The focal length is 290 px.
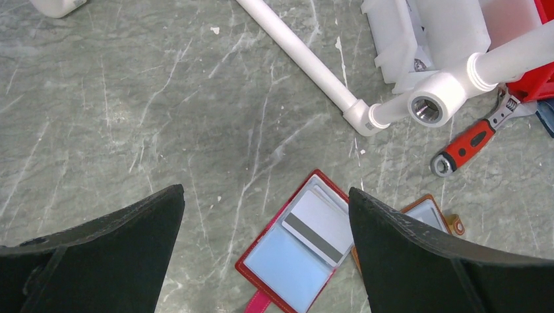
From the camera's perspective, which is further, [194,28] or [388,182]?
[388,182]

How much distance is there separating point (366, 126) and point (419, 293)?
31.2cm

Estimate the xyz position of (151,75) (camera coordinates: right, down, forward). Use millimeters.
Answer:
(-155, -100, 349)

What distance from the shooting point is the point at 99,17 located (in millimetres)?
347

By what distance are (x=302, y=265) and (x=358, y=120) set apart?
19.6 cm

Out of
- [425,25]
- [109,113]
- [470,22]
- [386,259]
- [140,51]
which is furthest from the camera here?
[425,25]

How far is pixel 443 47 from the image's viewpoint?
432 millimetres

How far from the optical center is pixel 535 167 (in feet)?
1.55

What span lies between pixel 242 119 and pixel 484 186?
38.6 centimetres

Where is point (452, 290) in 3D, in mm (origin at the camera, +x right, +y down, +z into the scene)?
(38, 29, 61)

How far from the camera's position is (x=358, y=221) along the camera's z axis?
130 mm

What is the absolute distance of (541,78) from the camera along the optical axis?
1.420 ft

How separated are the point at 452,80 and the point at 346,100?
15.3 cm

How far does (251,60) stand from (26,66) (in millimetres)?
259

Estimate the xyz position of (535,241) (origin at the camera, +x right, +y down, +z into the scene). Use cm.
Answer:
(40.9, 13.4, 44.4)

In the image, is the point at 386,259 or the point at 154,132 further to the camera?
the point at 154,132

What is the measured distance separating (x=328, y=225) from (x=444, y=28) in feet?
1.13

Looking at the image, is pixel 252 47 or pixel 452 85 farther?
pixel 252 47

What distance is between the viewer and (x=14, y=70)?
1.032 feet

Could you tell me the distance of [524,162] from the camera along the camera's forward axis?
468 millimetres

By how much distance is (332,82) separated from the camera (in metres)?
0.38

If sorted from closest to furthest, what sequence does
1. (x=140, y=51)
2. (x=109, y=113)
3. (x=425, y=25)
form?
(x=109, y=113)
(x=140, y=51)
(x=425, y=25)

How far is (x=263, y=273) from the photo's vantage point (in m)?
0.33
